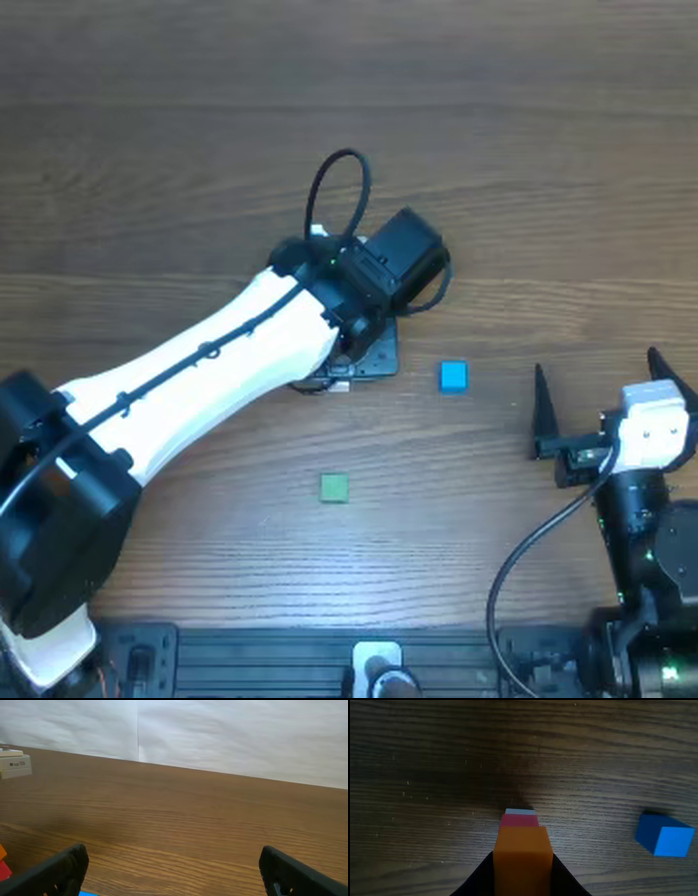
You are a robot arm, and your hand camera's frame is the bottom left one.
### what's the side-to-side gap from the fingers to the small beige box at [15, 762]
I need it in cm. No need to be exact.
Left: 19 cm.

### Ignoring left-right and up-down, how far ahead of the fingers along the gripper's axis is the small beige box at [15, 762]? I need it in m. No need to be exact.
0.12 m.

